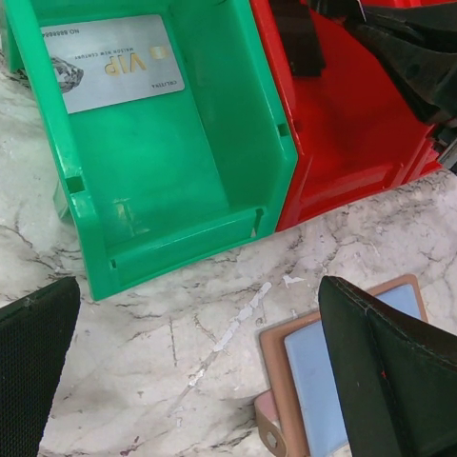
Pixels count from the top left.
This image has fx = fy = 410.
**Question:** Measure how far the green bin at pixel (174, 149) is from the gripper's fingertips.
**Answer:** 14.9 centimetres.

